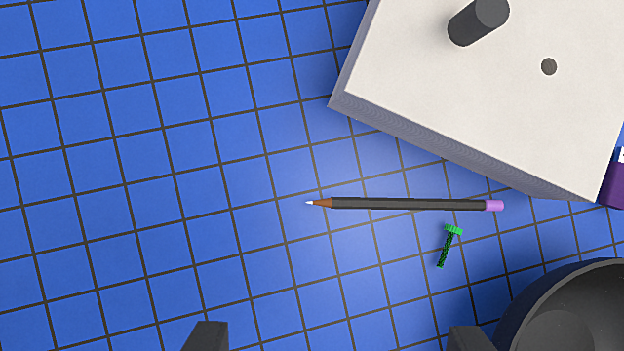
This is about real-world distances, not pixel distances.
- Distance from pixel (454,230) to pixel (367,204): 6.2 cm
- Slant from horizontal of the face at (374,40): 0 degrees
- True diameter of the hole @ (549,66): 1.0 cm
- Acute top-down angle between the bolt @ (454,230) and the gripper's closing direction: 69 degrees
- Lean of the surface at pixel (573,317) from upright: 88 degrees
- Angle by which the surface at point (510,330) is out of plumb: 9 degrees
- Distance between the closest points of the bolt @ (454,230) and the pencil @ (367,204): 0.9 cm
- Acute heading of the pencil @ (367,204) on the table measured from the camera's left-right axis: 1 degree
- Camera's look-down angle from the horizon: 81 degrees
